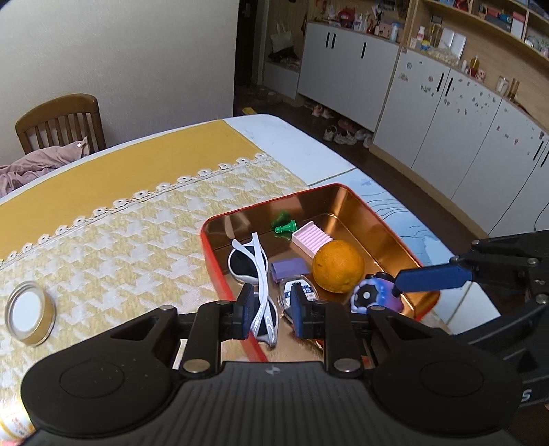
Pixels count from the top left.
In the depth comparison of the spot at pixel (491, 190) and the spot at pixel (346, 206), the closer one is the spot at pixel (346, 206).
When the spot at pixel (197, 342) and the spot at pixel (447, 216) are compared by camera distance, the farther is the spot at pixel (447, 216).
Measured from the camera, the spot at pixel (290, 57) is two hundred forty-five centimetres away.
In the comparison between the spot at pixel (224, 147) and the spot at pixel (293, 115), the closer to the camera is the spot at pixel (224, 147).
